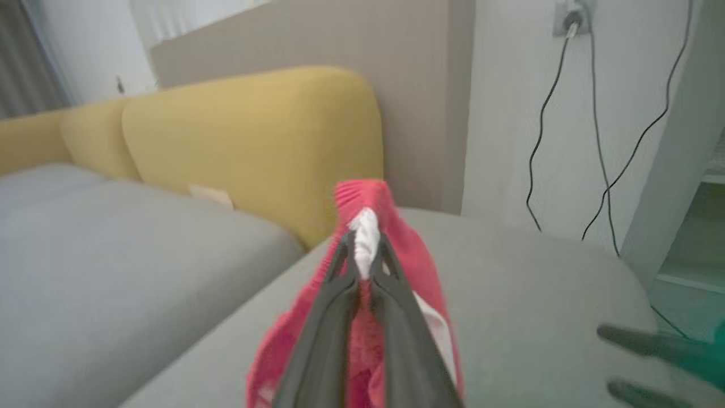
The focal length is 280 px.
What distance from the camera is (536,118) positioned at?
2.663ft

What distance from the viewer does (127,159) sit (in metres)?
1.25

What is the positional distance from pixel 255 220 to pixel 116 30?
5.344 ft

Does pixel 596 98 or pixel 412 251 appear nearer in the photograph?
pixel 412 251

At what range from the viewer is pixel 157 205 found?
82.6 cm

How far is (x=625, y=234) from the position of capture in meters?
0.81

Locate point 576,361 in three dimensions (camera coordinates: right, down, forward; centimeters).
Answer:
(22.4, 15.3, 27.9)

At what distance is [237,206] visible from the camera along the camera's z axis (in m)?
0.84

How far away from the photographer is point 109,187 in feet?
3.49

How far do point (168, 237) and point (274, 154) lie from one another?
313mm

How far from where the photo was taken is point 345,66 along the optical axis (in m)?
0.81

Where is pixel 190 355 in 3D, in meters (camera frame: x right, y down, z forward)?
(-0.221, 0.179, 0.345)

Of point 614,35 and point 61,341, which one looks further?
point 614,35

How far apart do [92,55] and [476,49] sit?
2400 mm

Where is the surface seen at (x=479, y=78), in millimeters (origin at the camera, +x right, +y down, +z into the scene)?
(363, -428, 847)

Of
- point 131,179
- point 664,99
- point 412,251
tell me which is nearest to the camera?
point 412,251

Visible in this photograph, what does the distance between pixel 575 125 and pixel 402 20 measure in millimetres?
561

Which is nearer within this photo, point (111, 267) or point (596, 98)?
point (111, 267)

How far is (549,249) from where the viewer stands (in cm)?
45.2

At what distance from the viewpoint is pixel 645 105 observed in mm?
659

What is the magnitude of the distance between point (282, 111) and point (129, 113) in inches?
36.56

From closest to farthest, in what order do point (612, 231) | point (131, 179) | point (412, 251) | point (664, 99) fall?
point (412, 251) < point (664, 99) < point (612, 231) < point (131, 179)

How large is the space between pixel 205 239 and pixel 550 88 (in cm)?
98.6
